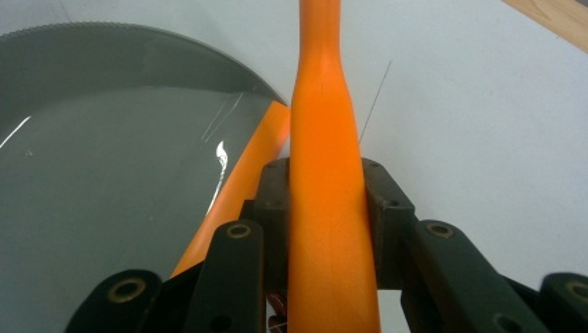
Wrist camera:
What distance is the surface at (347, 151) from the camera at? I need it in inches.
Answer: 3.7 inches
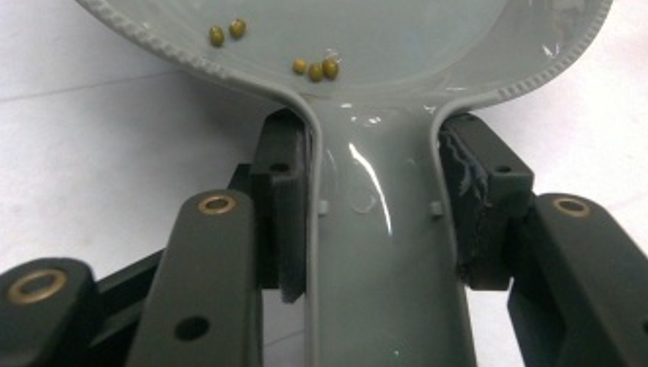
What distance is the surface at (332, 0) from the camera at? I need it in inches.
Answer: 4.8 inches
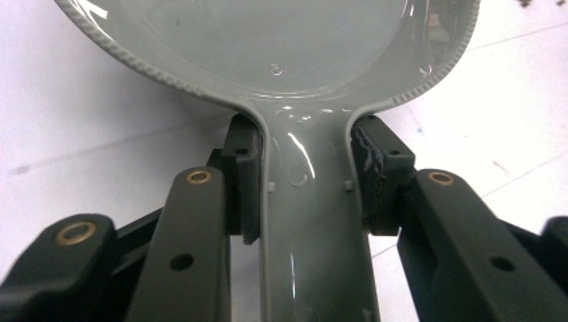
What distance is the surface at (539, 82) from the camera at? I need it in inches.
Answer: 8.4 inches
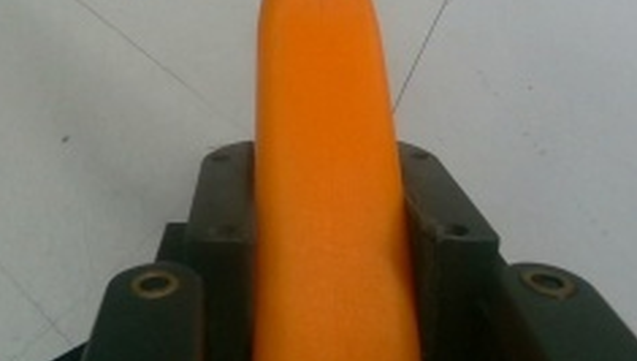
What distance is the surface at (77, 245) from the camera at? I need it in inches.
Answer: 7.4 inches
